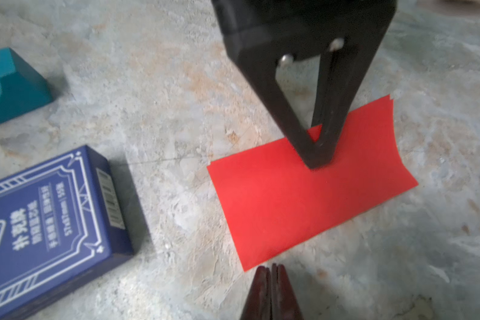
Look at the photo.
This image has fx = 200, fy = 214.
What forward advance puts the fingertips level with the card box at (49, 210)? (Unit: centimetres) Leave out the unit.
1.1

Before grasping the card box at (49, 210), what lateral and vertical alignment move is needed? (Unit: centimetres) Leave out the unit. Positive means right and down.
-10.1, -2.8

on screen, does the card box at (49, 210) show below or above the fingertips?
above

